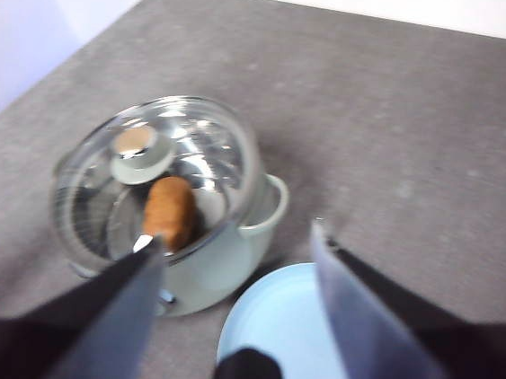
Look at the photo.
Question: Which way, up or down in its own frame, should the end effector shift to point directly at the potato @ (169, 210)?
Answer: Move the gripper down.

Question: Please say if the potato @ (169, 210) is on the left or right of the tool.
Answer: Left for the potato @ (169, 210).

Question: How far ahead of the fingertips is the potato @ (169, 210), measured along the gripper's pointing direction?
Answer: 296 millimeters along the approach axis.

